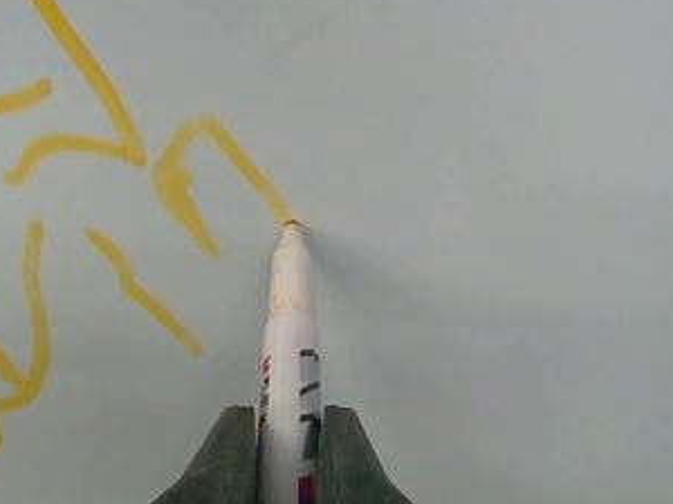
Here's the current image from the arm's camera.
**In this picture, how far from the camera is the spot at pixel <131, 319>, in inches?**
7.4 in

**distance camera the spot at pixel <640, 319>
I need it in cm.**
20.1 cm

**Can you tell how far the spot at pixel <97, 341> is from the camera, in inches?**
7.5 in

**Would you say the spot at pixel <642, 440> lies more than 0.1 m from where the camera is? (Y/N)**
Y

